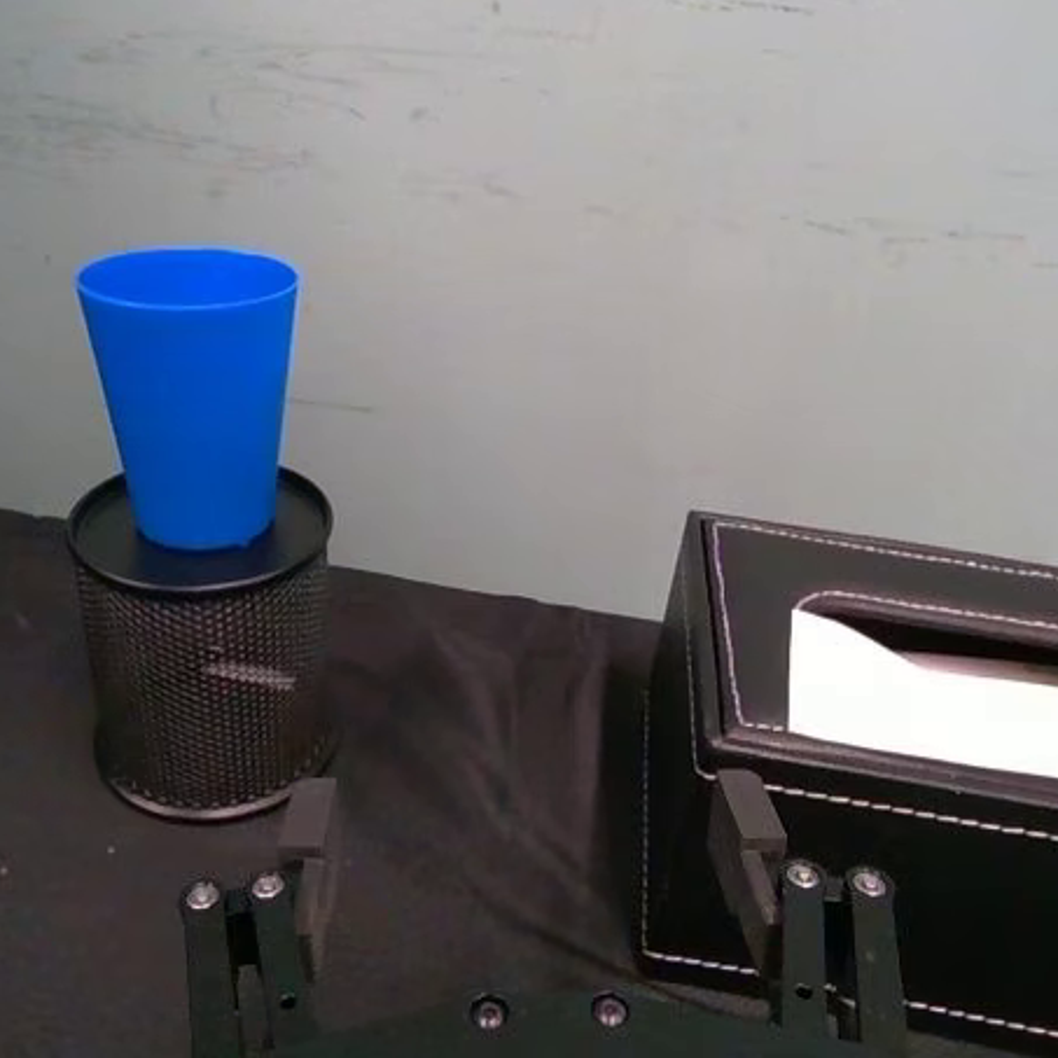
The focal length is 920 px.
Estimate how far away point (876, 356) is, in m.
0.674
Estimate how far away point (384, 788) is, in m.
0.335
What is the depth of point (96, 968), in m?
0.265
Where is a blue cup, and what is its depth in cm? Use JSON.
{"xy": [190, 323], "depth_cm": 24.2}
